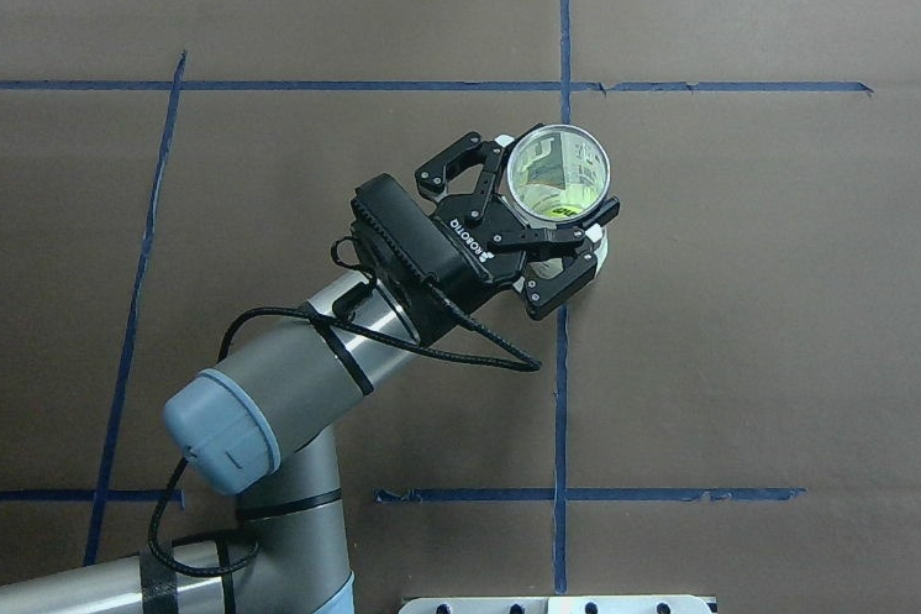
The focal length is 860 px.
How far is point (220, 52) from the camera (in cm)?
90.5
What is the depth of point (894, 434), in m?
0.780
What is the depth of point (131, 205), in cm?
85.1
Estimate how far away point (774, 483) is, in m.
0.761
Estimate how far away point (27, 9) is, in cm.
93.0
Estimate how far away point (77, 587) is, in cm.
55.5
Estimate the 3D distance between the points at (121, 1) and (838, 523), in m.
0.892
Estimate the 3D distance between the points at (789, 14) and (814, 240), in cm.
25.5
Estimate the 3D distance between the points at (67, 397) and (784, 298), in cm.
66.9
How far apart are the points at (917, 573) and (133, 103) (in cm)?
87.1
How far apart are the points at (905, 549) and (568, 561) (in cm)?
28.9
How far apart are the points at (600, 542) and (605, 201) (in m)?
0.311
